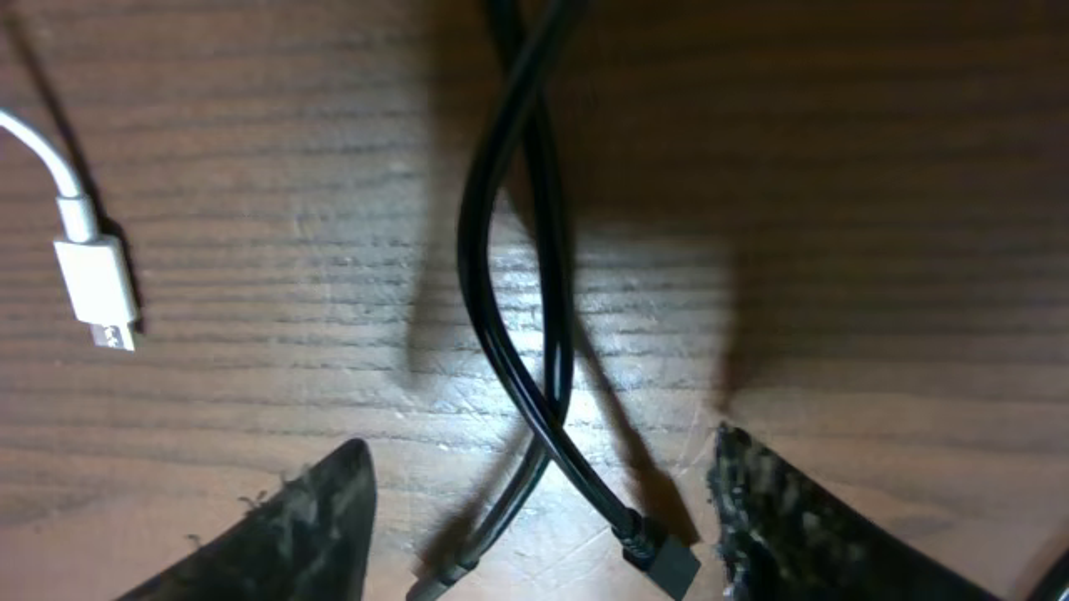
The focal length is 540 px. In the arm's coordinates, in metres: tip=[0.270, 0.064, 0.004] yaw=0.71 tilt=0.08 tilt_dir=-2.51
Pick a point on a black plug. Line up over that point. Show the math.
Black plug: pixel (655, 551)
Going straight down, the gripper lands at: (535, 439)
Offset right in the image ≈ 0.027 m
Offset up in the image ≈ -0.026 m
Image right, in the arm's axes = (cos(yaw), sin(yaw)) = (cos(0.71), sin(0.71)) = (0.758, 0.652)
Image up, in the arm's axes = (-sin(yaw), cos(yaw)) = (-0.652, 0.758)
Move = offset right * image right + offset up * image up = 0.027 * (0.758, 0.652) + (-0.026) * (-0.652, 0.758) = (0.037, -0.002) m
New position = tip + move = (0.270, 0.064) + (0.037, -0.002) = (0.307, 0.062) m
Length of the move = sqrt(0.037^2 + (-0.002)^2) = 0.037 m
Lined up already (within 0.02 m)? 0.037 >= 0.02, so no
